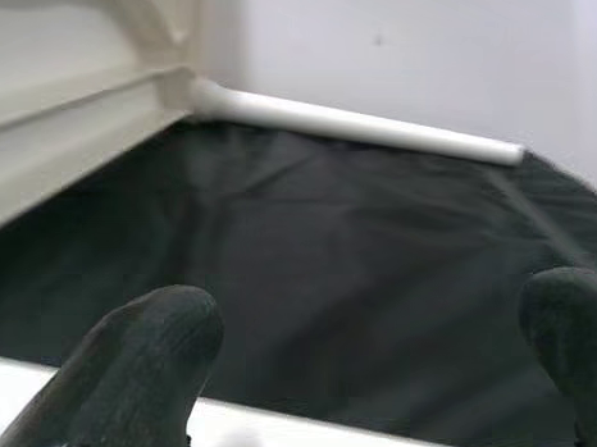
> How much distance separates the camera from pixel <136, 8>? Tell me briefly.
Looking through the camera, pixel <136, 8> is about 43 centimeters away.
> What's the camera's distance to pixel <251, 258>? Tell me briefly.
By my estimate, pixel <251, 258> is 29 centimeters from the camera.
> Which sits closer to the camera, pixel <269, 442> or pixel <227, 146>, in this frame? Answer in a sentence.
Between pixel <269, 442> and pixel <227, 146>, the lens is nearest to pixel <269, 442>.
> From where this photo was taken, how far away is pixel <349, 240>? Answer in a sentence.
From where the picture was taken, pixel <349, 240> is about 33 centimeters away.
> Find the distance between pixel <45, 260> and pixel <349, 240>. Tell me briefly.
Pixel <45, 260> and pixel <349, 240> sit about 17 centimeters from each other.
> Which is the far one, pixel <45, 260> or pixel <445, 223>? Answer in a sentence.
Looking at pixel <45, 260> and pixel <445, 223>, the one further back is pixel <445, 223>.
